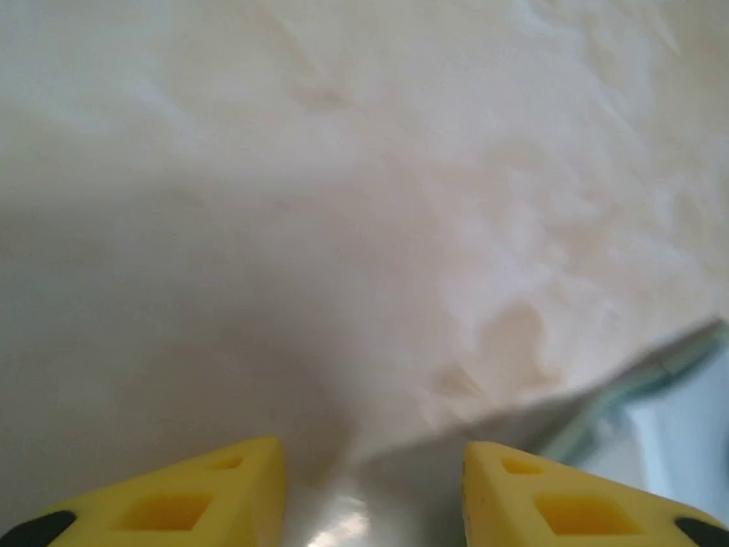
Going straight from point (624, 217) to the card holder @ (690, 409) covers 68 mm.
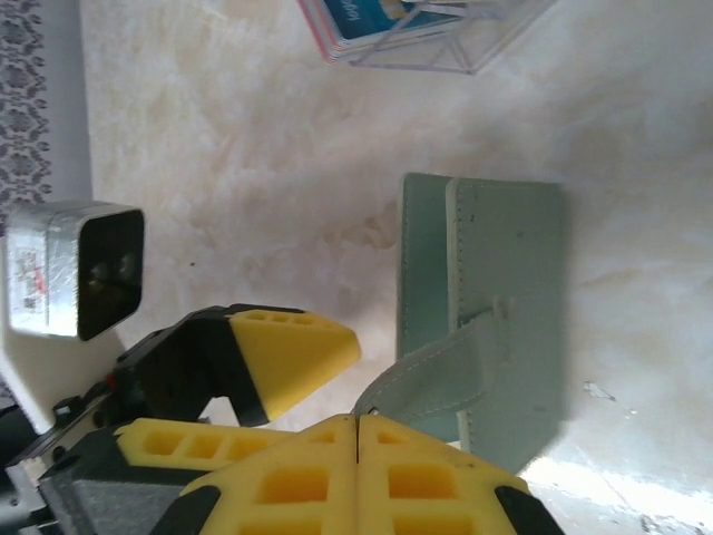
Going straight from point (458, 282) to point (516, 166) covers 92 mm.
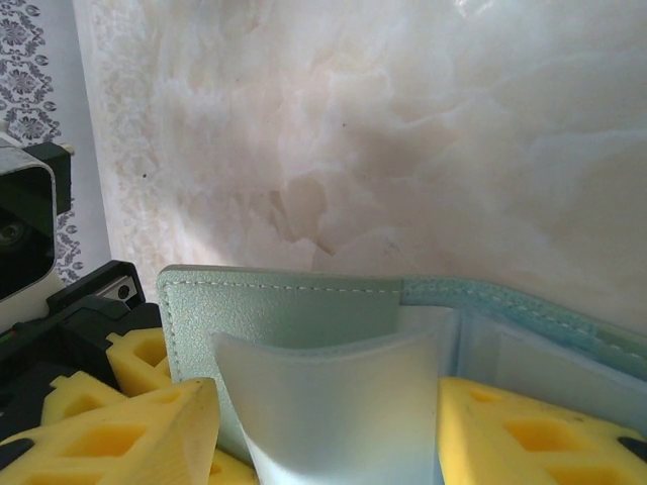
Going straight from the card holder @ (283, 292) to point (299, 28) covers 95 mm.
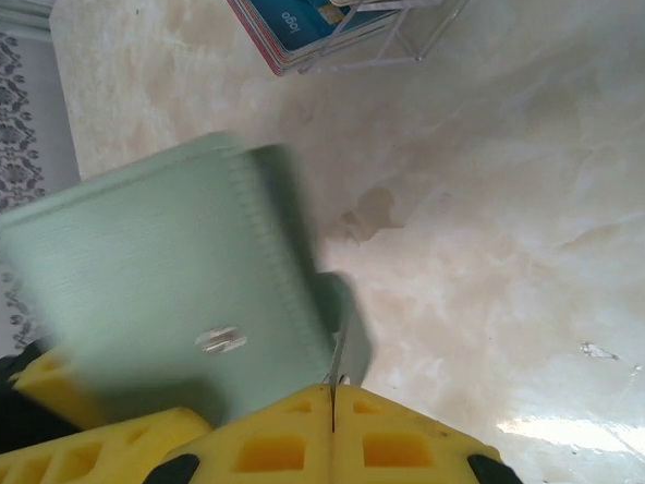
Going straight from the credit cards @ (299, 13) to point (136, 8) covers 338 mm.
